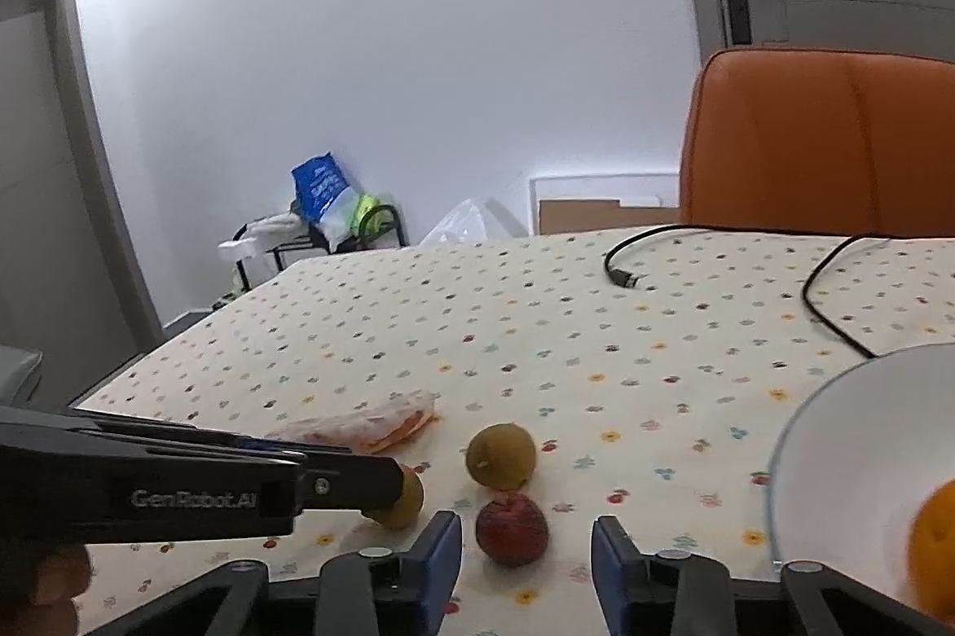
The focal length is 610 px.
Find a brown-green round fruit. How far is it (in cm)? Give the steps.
Location: (501, 452)
Edges: (466, 457), (535, 457)
Size in the image = 535 − 466 = 69 px
Physical size ≈ 2.7 cm
Depth = focal length × physical size / size in the image = 610 × 2.7 / 69 = 23.9 cm
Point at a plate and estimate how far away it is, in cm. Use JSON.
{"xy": [913, 418], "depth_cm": 19.9}
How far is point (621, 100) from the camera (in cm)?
153.9
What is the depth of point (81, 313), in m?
2.17
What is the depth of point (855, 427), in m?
0.19
